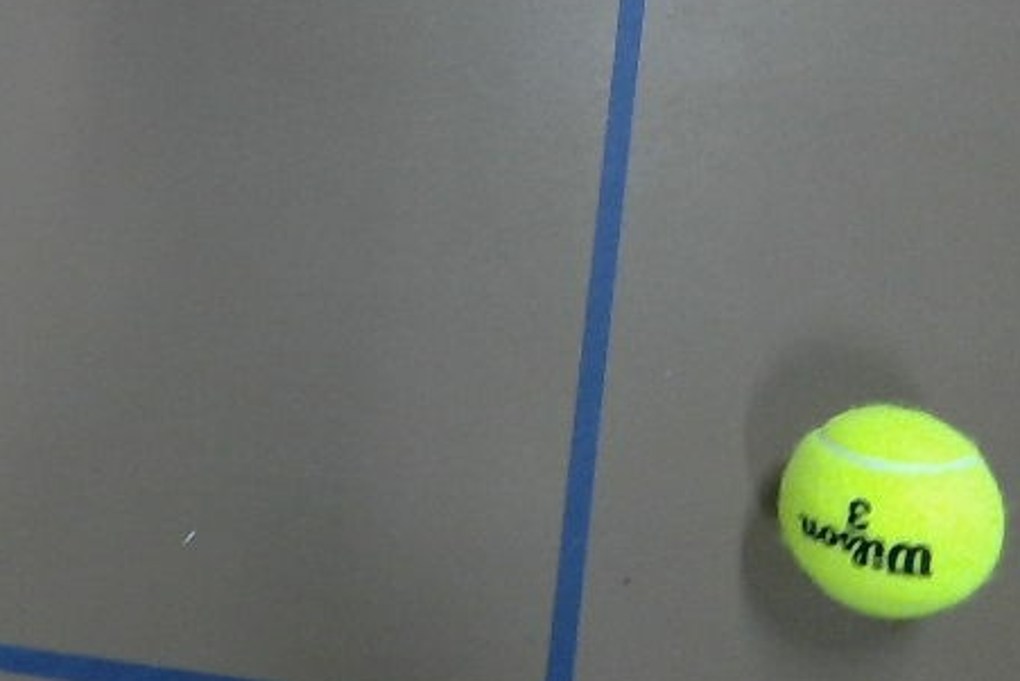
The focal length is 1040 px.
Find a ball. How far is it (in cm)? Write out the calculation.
Position in the image: (892, 510)
Opposite edges: (796, 560), (986, 465)
Size in pixels = sqrt((986 - 796)^2 + (560 - 465)^2) = 212 px
Real size ≈ 6.9 cm
Depth = focal length * real size / size in pixels = 1040 * 6.9 / 212 = 33.8 cm
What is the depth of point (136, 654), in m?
0.368
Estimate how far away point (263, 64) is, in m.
0.408
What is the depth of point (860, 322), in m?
0.375
